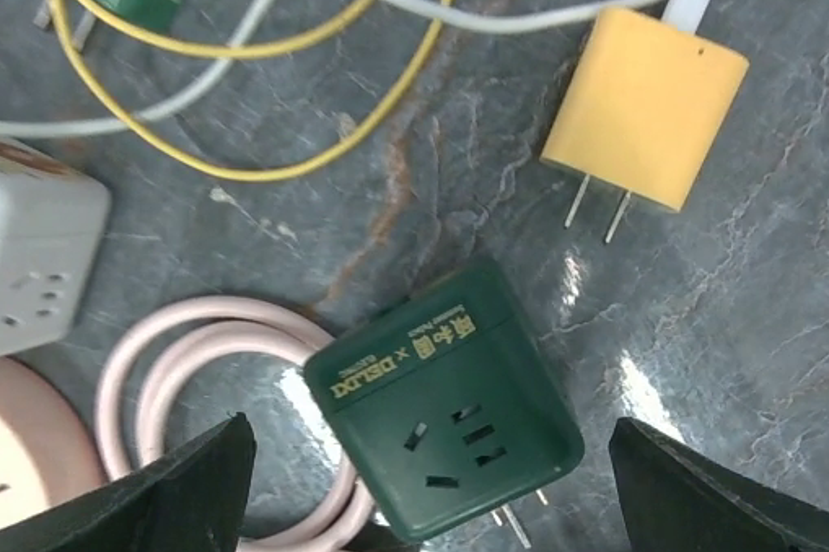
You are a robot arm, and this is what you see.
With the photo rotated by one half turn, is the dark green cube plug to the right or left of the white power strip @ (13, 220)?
left

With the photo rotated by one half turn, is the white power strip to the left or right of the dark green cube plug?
right

